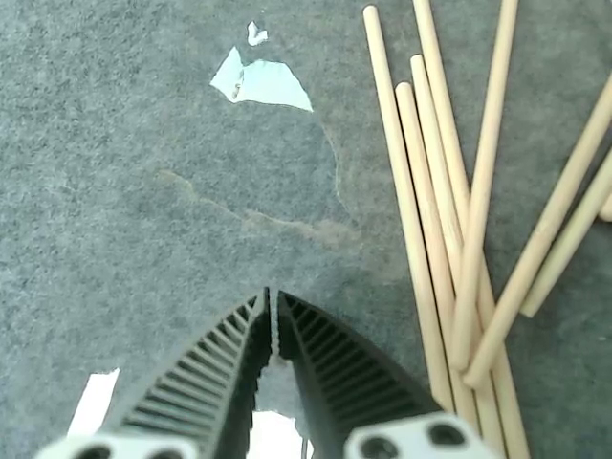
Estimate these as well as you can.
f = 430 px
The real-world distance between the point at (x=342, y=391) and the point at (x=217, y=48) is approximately 15 centimeters.
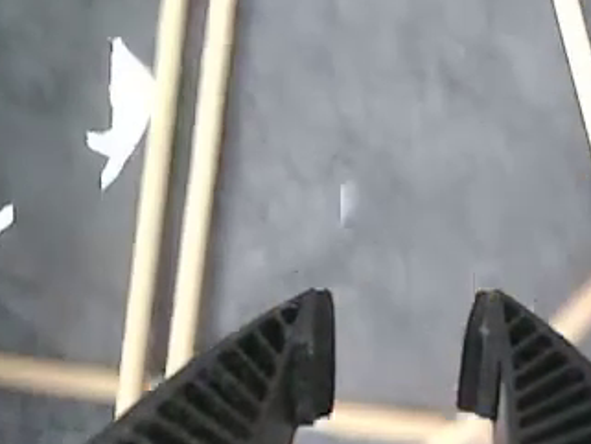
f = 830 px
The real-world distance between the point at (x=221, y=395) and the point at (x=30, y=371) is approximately 13 centimeters.
